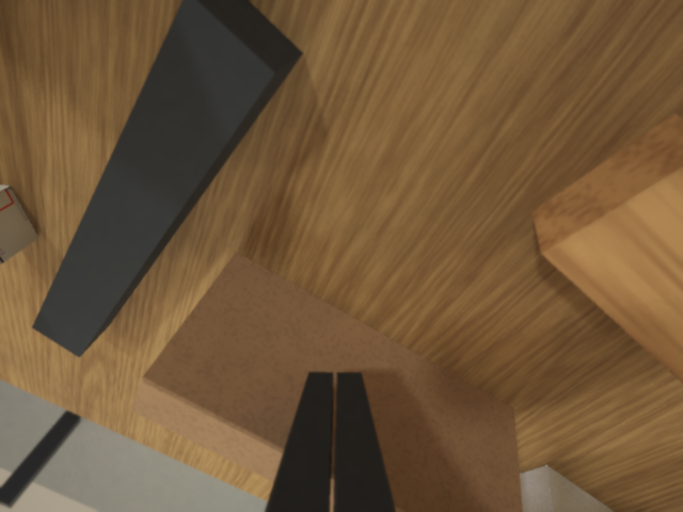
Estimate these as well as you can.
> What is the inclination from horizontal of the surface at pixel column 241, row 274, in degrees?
90
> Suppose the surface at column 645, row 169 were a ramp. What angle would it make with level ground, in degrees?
90
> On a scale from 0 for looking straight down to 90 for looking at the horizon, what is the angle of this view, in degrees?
39
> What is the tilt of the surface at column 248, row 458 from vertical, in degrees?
90
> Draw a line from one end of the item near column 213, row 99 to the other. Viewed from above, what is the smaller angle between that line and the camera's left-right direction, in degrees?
50
